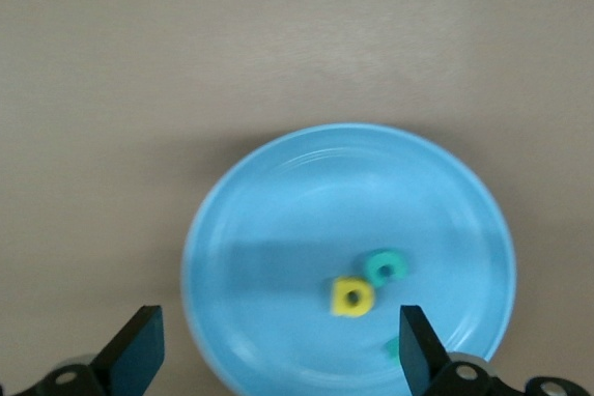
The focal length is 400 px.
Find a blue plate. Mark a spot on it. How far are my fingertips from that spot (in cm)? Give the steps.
Where the fingertips would meet: pixel (282, 313), depth ≈ 16.4 cm
Blue plate: pixel (329, 194), depth ≈ 25.2 cm
Forward = object depth − fingertip depth = 25.2 − 16.4 = 8.8 cm
Right of the fingertips ≈ 2.4 cm
Down from the fingertips ≈ -4.2 cm
Total distance = √(forward² + right² + down²) = √(8.8² + 2.4² + (-4.2)²) = 10.0 cm
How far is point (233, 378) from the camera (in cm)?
25.3
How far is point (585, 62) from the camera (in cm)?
23.9
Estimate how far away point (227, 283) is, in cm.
25.7
